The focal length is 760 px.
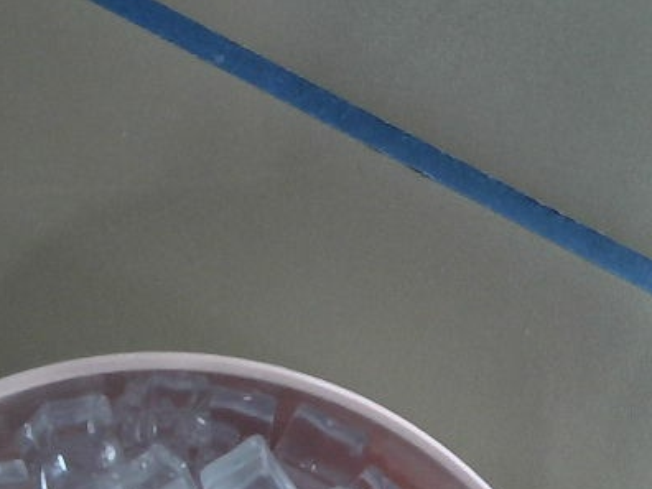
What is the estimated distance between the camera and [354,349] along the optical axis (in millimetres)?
261

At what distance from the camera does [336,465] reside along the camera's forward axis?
0.21 metres

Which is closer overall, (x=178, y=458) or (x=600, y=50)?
(x=178, y=458)

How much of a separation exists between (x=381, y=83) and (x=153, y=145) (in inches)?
3.13

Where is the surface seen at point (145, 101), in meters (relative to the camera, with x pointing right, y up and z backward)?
(-0.061, 0.048, -0.257)

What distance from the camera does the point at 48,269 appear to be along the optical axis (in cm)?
25.6

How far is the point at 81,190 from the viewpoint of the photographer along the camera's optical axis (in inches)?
10.10

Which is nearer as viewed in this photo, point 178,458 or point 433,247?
point 178,458

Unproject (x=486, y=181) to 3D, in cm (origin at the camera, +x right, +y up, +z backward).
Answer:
(5.5, 2.1, -26.3)

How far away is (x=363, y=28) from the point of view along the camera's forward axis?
26.1cm

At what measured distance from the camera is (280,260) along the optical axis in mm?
260

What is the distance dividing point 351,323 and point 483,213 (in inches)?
2.32

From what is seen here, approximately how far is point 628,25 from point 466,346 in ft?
0.40

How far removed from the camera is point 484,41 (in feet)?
0.86

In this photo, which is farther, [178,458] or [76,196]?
[76,196]

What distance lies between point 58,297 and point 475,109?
0.509 feet

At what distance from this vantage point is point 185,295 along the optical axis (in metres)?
0.26

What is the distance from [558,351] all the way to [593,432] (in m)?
0.03

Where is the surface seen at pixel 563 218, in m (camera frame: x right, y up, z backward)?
(0.082, 0.009, -0.264)

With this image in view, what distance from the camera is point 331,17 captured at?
0.853ft

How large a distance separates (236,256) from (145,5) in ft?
0.29
